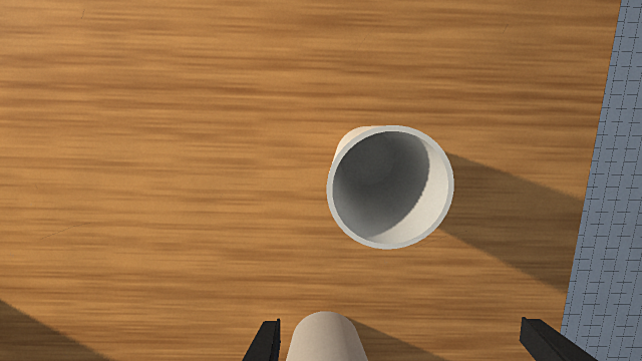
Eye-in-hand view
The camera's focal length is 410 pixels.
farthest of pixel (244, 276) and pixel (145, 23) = pixel (244, 276)
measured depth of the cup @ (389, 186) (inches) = 11.5
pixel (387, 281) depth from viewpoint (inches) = 13.1
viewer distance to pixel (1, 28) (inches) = 11.1
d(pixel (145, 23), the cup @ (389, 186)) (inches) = 8.1
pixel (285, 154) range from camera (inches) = 12.1
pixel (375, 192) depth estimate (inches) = 11.5
